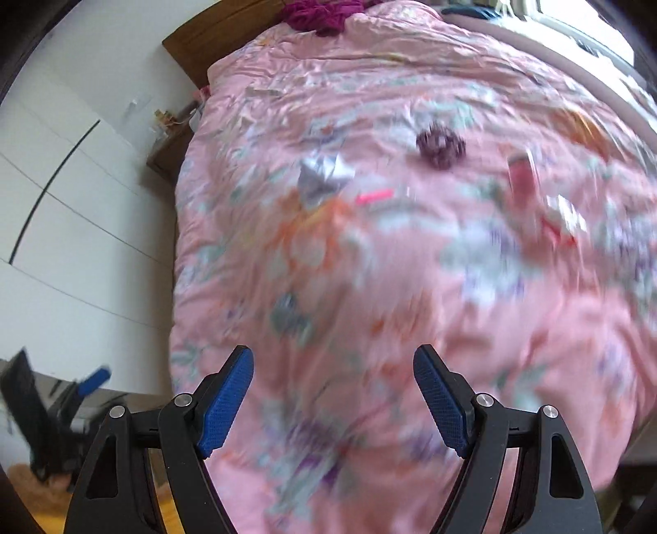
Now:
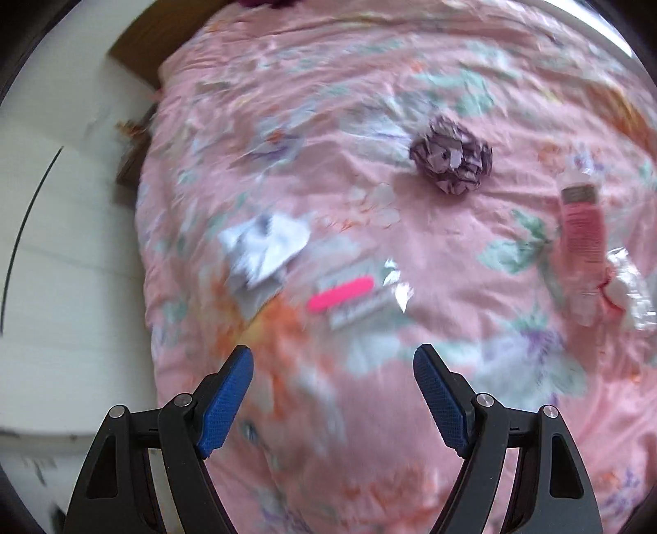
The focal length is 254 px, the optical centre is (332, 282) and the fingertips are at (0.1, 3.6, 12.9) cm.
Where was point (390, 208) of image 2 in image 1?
[404, 167]
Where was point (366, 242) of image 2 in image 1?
[390, 179]
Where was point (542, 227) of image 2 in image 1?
[497, 184]
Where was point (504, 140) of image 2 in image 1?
[477, 142]
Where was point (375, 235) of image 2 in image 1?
[394, 178]
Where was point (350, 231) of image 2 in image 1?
[379, 174]
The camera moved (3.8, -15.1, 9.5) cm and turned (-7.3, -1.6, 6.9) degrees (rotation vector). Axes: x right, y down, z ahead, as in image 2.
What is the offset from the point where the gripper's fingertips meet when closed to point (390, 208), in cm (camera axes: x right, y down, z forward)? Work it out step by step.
Match in image 1: (404, 167)
Lens distortion: too large to triangulate
Depth ≈ 20.3 cm
Right of the camera ≈ 4.9 cm
Down from the camera ≈ -6.3 cm
Offset = (right, down, depth) − fingertips = (4.9, -6.3, 20.3) − (0.1, 3.6, 12.9) = (4.8, -9.9, 7.4) cm
Would the fingertips close on that exact spot? no
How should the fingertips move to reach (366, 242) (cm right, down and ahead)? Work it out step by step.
Match in image 1: (390, 179)
Lens distortion: too large to triangulate
Depth ≈ 19.2 cm
Right of the camera = (x − centre x) × depth / focal length = (366 − 332) × 19.2 / 254 = 2.6 cm
Down from the camera = (y − centre y) × depth / focal length = (242 − 282) × 19.2 / 254 = -3.0 cm
Offset = (right, down, depth) − fingertips = (2.6, -3.0, 19.2) − (0.1, 3.6, 12.9) = (2.5, -6.6, 6.3) cm
Would the fingertips close on that exact spot? no
